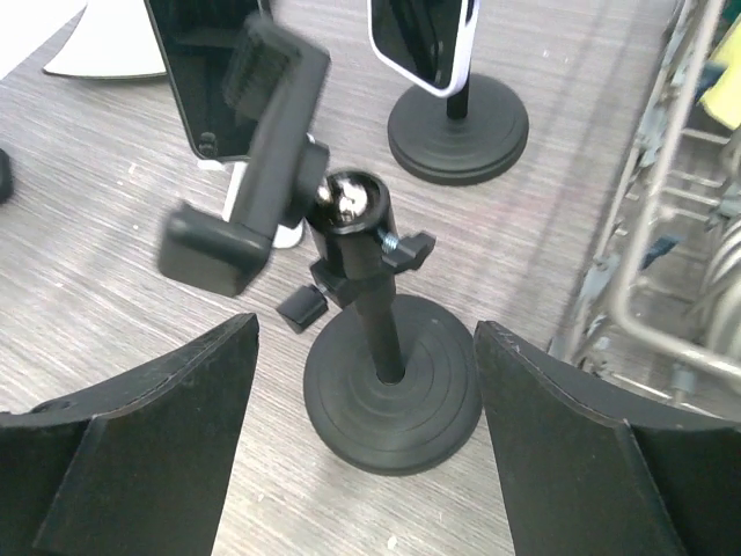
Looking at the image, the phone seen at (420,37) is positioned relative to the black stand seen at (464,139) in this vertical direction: up.
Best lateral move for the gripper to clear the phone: left.
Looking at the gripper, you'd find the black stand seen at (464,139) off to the right in this shot.
